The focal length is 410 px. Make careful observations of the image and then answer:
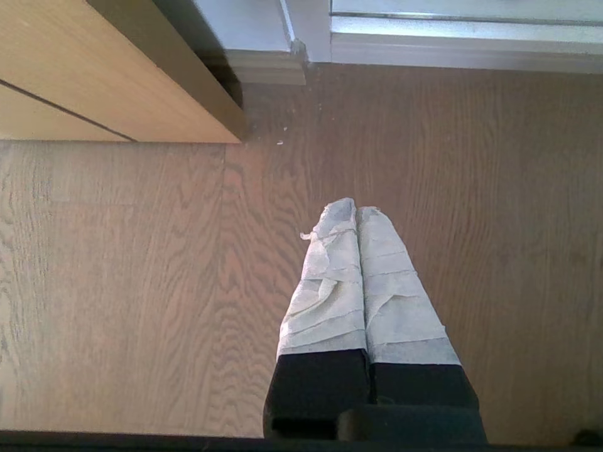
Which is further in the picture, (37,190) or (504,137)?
(37,190)

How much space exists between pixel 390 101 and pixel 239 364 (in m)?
0.44

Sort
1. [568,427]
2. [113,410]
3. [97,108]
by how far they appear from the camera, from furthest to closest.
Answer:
[113,410], [568,427], [97,108]

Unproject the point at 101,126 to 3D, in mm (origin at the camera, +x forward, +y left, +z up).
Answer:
(506, 245, 122)

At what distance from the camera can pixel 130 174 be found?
2.019 ft

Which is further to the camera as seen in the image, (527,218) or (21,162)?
(21,162)

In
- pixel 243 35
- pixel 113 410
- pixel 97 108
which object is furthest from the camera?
pixel 113 410

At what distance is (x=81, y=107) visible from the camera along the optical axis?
0.43 m

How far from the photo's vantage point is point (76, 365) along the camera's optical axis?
621mm

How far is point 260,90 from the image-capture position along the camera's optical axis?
1.981ft

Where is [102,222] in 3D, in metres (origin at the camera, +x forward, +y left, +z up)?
(0.618, 0.298, 0.005)

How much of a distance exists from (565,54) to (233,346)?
23.98 inches

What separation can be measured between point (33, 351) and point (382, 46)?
0.68 meters

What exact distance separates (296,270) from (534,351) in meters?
0.36

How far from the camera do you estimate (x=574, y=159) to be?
0.56 metres

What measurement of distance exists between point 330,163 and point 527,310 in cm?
34.9

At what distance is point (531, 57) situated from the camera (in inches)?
21.32

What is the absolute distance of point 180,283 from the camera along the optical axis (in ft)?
1.99

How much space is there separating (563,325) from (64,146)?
0.78 meters

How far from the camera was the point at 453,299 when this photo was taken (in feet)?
1.88

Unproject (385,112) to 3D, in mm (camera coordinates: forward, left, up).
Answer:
(588, -122, 164)

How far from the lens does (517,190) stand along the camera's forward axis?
568 mm

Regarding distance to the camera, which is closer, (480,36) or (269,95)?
(480,36)
